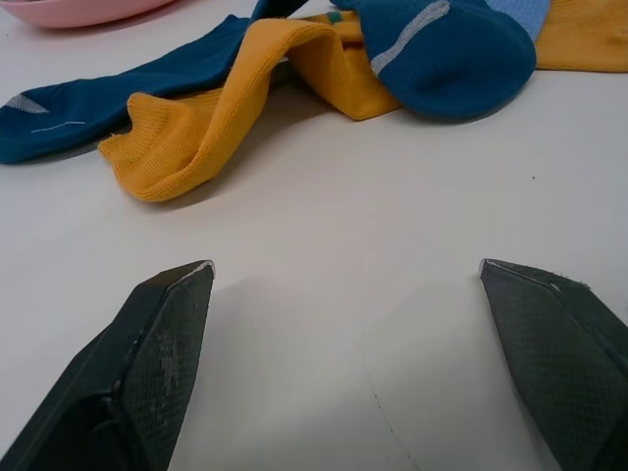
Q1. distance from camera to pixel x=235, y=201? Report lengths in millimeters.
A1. Maybe 145 mm.

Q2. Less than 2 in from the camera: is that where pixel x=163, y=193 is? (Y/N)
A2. N

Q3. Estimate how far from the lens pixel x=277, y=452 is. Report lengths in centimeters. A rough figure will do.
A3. The camera is 8 cm from pixel x=277, y=452.

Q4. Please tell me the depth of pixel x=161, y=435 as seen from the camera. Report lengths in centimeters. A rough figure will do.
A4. It's roughly 7 cm from the lens.

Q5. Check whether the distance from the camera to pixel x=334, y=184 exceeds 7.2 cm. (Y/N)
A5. Y

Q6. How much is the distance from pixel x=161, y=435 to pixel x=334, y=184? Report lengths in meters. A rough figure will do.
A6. Close to 0.10 m.

